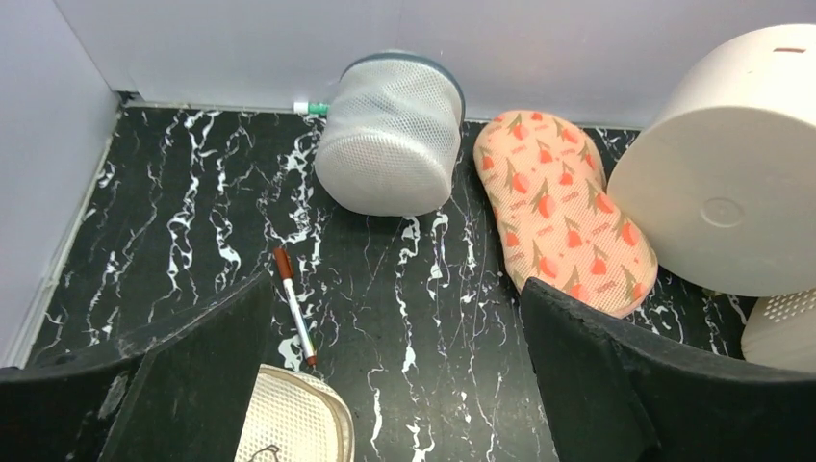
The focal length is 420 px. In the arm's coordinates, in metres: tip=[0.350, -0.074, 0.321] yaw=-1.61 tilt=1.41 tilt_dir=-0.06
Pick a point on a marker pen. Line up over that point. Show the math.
Marker pen: pixel (293, 306)
Where the gripper would land: (360, 411)
Error right in the picture ≈ -0.078 m
Error up in the picture ≈ 0.103 m
Picture right, in the arm's axes = (cos(yaw), sin(yaw)) = (cos(-1.61), sin(-1.61)) = (-0.039, -0.999)
Picture up, in the arm's axes = (-sin(yaw), cos(yaw)) = (0.999, -0.039)
Move = error right × picture right + error up × picture up = -0.078 × (-0.039, -0.999) + 0.103 × (0.999, -0.039) = (0.106, 0.074) m
New position = tip + move = (0.350, -0.074) + (0.106, 0.074) = (0.456, 0.000) m
Distance to move = √(0.106² + 0.074²) = 0.129 m
Lined up before the move (within 0.02 m)? 0.129 ≥ 0.02, so no
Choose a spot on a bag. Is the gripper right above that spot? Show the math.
Bag: pixel (390, 140)
Where the gripper would land: (360, 411)
Error right in the picture ≈ 0.011 m
Error up in the picture ≈ 0.225 m
Picture right, in the arm's axes = (cos(yaw), sin(yaw)) = (cos(-1.61), sin(-1.61)) = (-0.039, -0.999)
Picture up, in the arm's axes = (-sin(yaw), cos(yaw)) = (0.999, -0.039)
Move = error right × picture right + error up × picture up = 0.011 × (-0.039, -0.999) + 0.225 × (0.999, -0.039) = (0.224, -0.020) m
New position = tip + move = (0.350, -0.074) + (0.224, -0.020) = (0.574, -0.094) m
Distance to move = √(0.224² + (-0.020)²) = 0.225 m
Lined up (within 0.02 m)? 0.225 ≥ 0.02, so no
